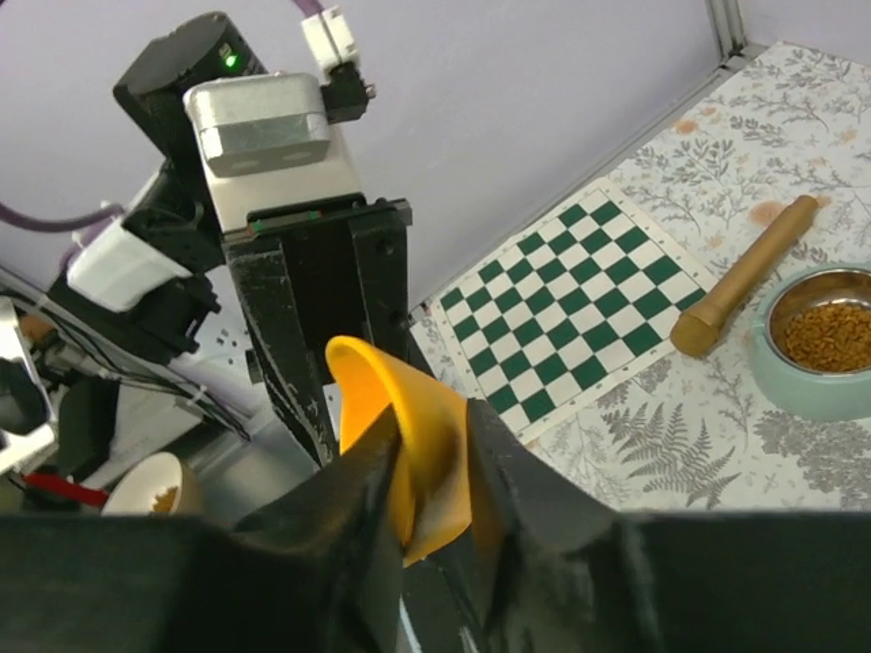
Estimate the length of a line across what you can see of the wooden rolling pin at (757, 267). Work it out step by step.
True span ≈ 23.6 cm
Edges: (678, 350), (818, 205)
Span in the image = sqrt((818 - 678)^2 + (350 - 205)^2) = 202 px
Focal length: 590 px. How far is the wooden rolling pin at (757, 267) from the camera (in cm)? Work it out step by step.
Depth = focal length * true span / span in the image = 590 * 23.6 / 202 = 68.9 cm
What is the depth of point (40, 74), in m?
0.627
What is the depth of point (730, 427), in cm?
59.5
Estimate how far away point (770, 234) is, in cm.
66.0
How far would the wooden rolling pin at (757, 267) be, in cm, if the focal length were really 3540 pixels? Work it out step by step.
Depth = focal length * true span / span in the image = 3540 * 23.6 / 202 = 413.6 cm
